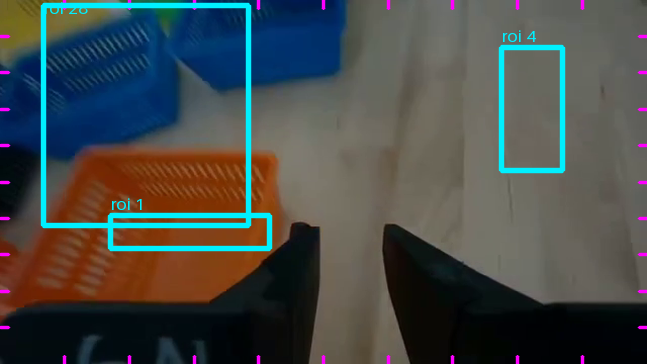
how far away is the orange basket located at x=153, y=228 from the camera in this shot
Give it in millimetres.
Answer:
The camera is 256 mm from the orange basket located at x=153, y=228.
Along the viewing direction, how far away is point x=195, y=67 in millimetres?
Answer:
It's about 294 mm away.
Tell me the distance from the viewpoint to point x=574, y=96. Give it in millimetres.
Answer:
252 mm, roughly.
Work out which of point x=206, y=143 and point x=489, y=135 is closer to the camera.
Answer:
That would be point x=489, y=135.
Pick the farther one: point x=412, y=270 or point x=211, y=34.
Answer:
That would be point x=211, y=34.
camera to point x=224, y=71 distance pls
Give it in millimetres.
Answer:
Point x=224, y=71 sits about 301 mm away.
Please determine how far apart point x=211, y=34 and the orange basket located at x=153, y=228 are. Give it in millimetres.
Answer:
~207 mm
